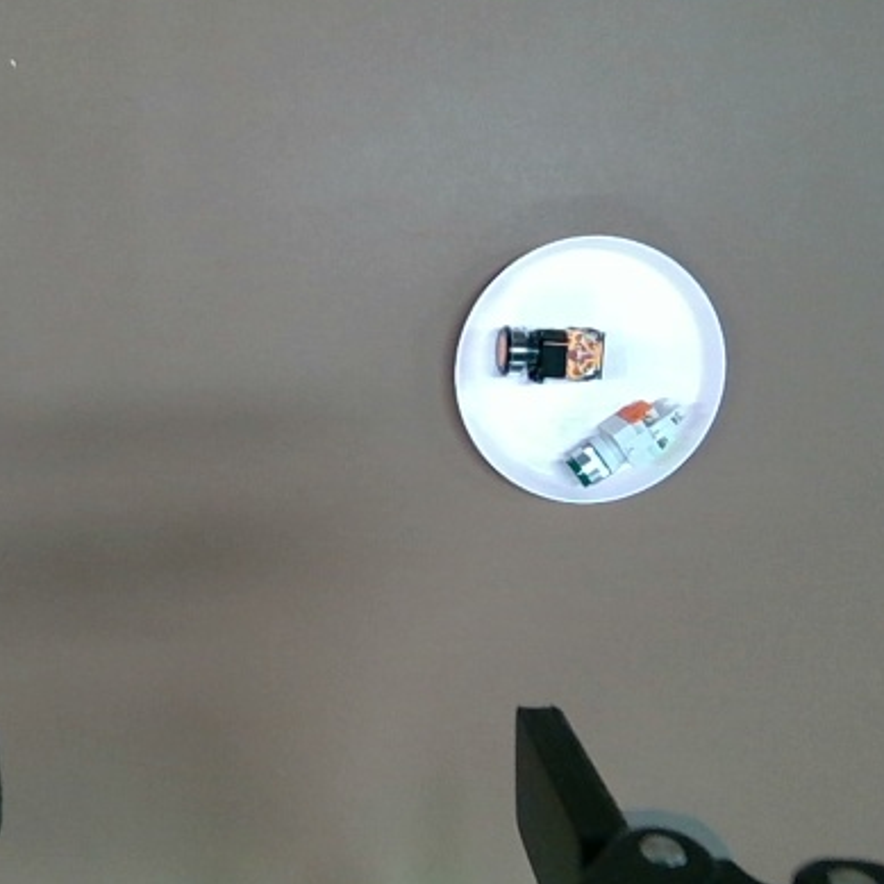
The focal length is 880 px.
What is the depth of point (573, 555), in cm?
64.0
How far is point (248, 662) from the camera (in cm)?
65.9
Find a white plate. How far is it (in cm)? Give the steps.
Position in the image: (619, 287)
Endpoints: (455, 370), (723, 370)
Apparent span = 723 - 455 = 268 px
True span ~ 18.5 cm
Depth = focal length * true span / apparent span = 880 * 18.5 / 268 = 60.7 cm
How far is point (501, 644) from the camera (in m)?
0.652
